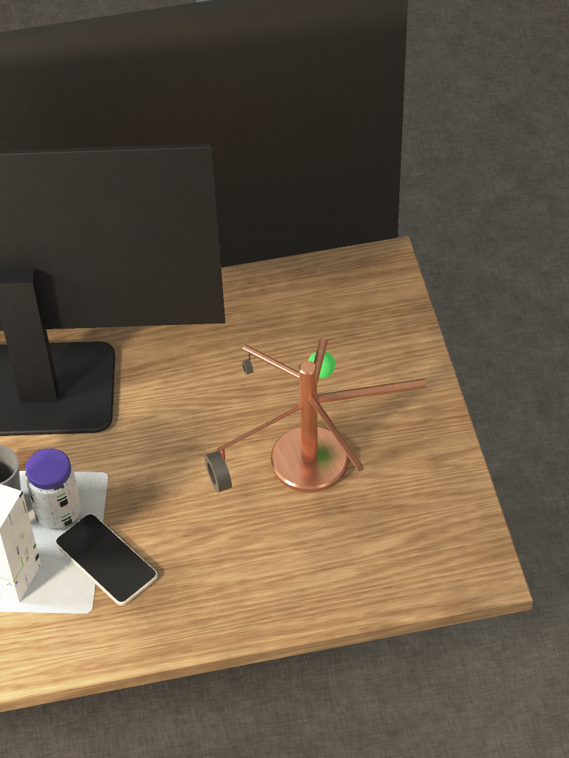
What's the distance from my viewpoint to the jar @ column 52, row 488? Measure in feet. Just the number.
7.8
What distance is the phone @ column 106, row 559 from the camera at? Measure in feet. Just the number.
7.9
Depth to the spot at pixel column 390, row 390, please. Measure in feet. Just the number.
7.8
Could you tell me how far apart the spot at pixel column 411, row 477 and the jar @ column 52, row 488 really are? Measure in feet. Just the number.
1.7
quick q: the spot at pixel column 130, row 540 under 5.7ft from the cam?
no
